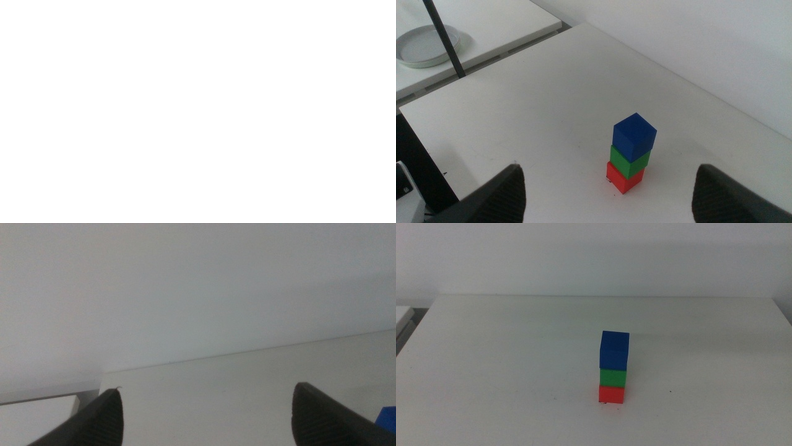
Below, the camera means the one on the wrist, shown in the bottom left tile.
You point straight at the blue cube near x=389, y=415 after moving 0.26 m right and 0.17 m down.
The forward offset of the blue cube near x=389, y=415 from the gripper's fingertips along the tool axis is 0.22 m.
